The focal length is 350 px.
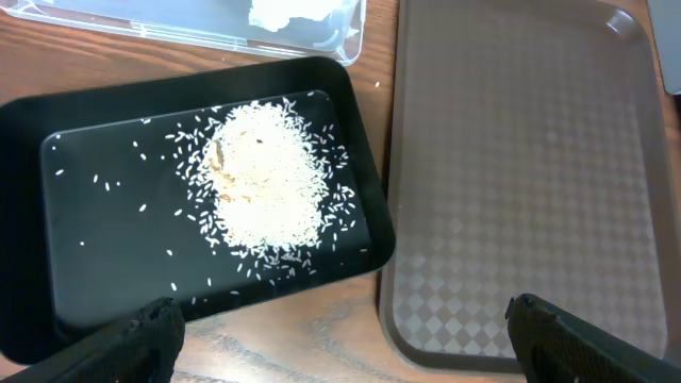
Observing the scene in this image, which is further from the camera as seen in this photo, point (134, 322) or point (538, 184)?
point (538, 184)

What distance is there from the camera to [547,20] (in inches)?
15.74

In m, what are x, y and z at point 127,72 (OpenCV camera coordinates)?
(-0.195, -0.108, 0.310)

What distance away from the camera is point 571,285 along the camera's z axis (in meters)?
0.322

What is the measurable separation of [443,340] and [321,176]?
0.176 metres

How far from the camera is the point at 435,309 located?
11.70 inches

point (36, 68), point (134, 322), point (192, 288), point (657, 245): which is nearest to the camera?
point (134, 322)

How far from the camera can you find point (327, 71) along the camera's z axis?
0.307 meters

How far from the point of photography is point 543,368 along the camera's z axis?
0.270 feet

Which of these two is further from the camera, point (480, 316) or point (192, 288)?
point (480, 316)

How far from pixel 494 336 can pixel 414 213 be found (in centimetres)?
12.7

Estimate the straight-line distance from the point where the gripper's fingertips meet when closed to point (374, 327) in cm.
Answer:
21.2

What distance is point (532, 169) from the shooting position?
346 millimetres

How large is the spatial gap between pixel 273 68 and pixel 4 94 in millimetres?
228

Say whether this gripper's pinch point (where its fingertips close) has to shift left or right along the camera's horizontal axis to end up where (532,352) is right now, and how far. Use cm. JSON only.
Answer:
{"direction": "right", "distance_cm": 4.8}

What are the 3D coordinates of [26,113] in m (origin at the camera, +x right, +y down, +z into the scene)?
(-0.237, -0.059, 0.256)

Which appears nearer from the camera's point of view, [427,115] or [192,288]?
[192,288]

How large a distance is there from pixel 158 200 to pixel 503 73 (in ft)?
1.190

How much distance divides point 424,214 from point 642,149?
26.7cm

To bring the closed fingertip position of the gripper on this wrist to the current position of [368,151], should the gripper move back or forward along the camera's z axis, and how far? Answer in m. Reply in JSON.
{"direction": "forward", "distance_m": 0.190}

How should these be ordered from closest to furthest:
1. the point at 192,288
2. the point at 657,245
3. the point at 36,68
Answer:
the point at 192,288 → the point at 36,68 → the point at 657,245

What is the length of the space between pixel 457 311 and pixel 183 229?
0.791 ft

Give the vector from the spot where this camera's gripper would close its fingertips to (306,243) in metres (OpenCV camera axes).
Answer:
(-0.030, 0.010, 0.198)

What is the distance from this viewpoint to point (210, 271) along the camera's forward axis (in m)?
0.277

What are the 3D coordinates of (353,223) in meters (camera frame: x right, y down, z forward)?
(0.009, 0.028, 0.305)

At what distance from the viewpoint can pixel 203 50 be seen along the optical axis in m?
0.324

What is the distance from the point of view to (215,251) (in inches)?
11.05
